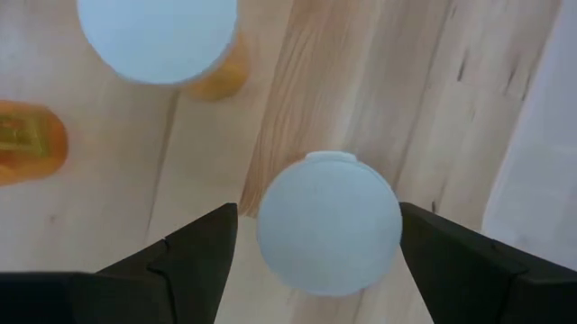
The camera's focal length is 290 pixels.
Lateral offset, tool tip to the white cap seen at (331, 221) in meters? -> Right 0.002 m.
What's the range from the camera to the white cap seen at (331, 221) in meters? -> 0.088 m.
